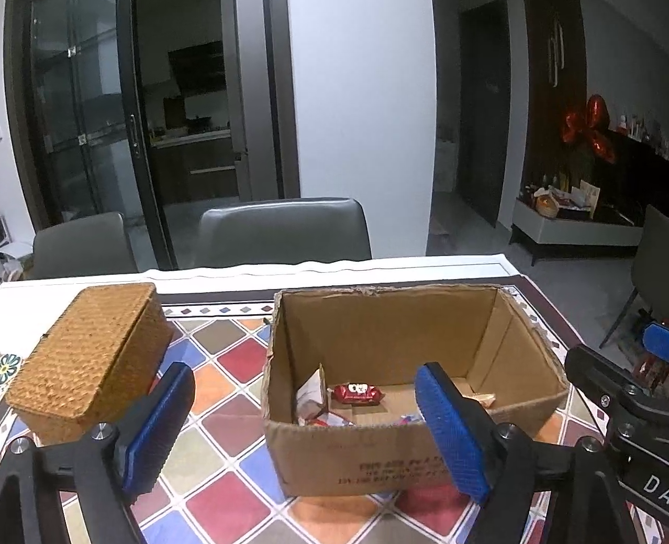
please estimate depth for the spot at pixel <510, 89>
around 203.3 cm

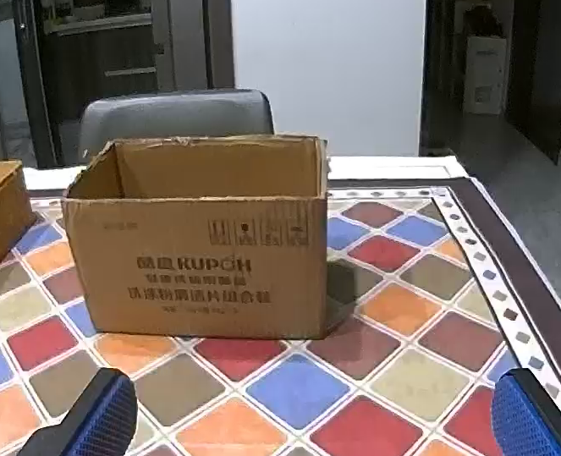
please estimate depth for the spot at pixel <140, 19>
around 330.3 cm

